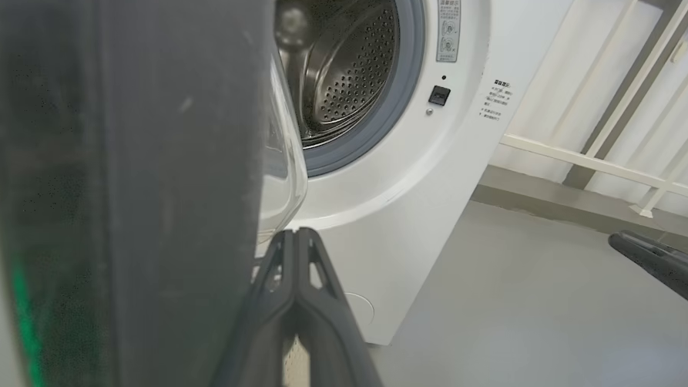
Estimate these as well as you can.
What depth would a depth sensor at the camera report for the white railing located at (660,59)? Give it in mm. Number only. 1277
What's the depth to point (342,218)? Give it in mm. Number only. 538
Depth to point (376,307), please. Give it in mm. Number only. 631
which is nearer, point (611,119) or point (558,331) point (558,331)
Tell me the distance from the viewpoint to point (367,171). Give it in mm. Number only. 521
